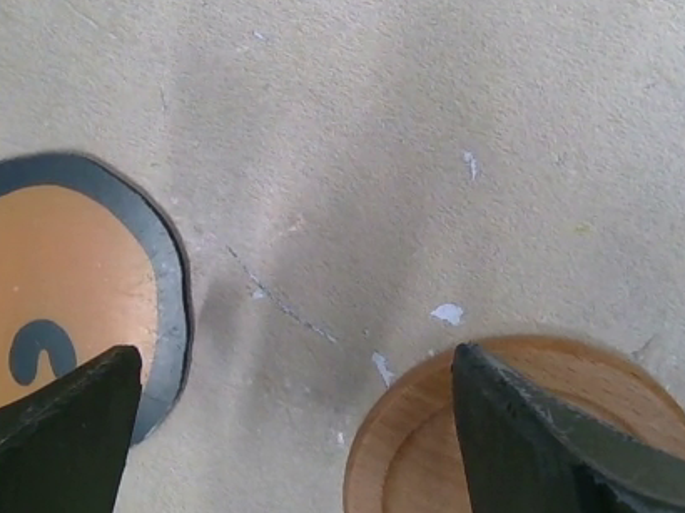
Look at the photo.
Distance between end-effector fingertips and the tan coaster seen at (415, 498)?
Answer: 0.051 metres
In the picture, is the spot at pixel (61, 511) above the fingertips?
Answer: no
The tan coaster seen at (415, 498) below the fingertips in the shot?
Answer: yes
